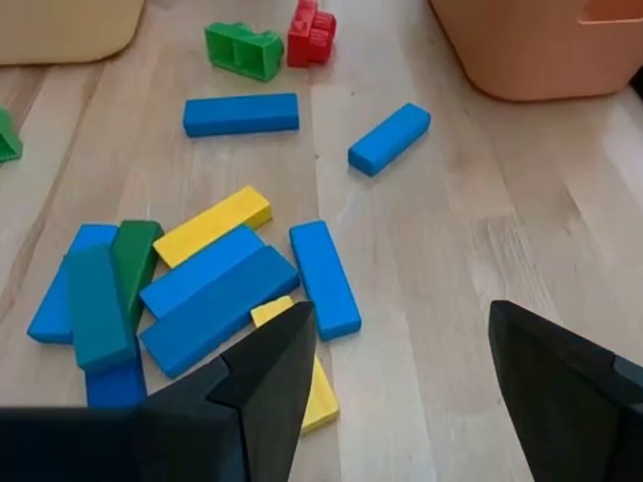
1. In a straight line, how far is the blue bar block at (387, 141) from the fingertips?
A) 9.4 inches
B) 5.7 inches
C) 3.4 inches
A) 9.4 inches
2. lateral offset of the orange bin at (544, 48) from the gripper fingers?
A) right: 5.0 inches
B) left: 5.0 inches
A) right: 5.0 inches
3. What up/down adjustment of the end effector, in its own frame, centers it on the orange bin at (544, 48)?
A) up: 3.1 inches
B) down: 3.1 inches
A) up: 3.1 inches
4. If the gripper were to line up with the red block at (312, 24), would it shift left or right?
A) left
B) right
A) left
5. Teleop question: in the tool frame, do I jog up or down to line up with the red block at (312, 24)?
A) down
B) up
B) up
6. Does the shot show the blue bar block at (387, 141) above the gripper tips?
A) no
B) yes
B) yes
